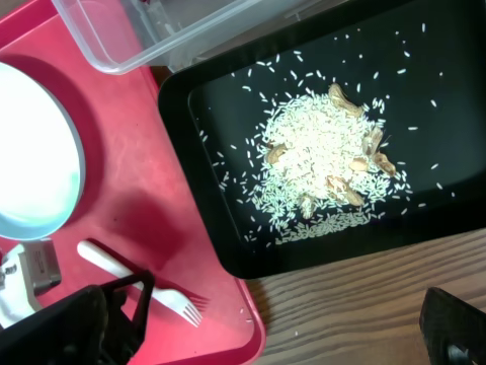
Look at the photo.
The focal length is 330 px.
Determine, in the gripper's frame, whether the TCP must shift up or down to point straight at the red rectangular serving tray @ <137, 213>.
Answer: down
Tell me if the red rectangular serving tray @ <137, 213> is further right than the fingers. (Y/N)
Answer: N.
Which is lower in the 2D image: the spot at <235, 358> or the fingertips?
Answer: The spot at <235, 358>.
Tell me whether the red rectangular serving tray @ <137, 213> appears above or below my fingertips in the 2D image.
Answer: Above.
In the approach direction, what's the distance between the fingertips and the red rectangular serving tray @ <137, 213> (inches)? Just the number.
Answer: 8.7
